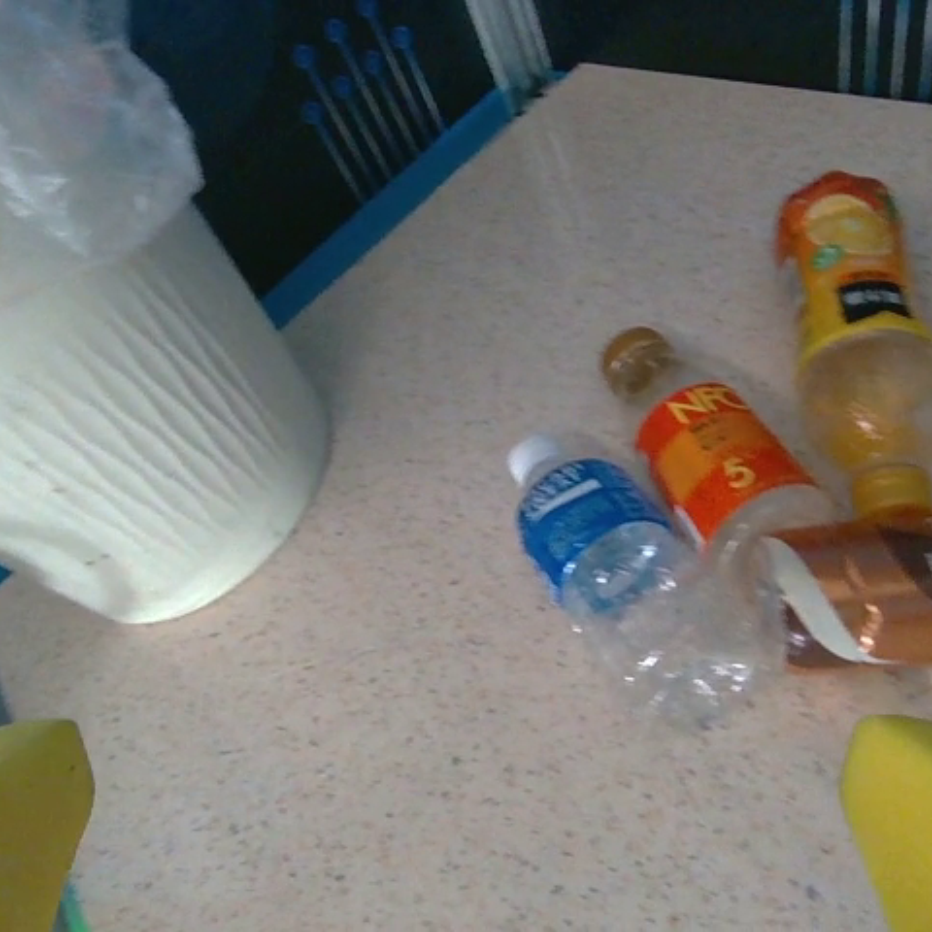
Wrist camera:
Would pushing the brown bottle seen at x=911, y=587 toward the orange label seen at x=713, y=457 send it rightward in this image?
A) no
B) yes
A

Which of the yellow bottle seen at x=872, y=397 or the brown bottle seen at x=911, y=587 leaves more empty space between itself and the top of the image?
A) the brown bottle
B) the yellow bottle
A

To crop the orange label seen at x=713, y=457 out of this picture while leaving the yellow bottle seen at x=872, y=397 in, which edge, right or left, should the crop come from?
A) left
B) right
A

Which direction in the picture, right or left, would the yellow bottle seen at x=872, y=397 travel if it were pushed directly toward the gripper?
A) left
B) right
A

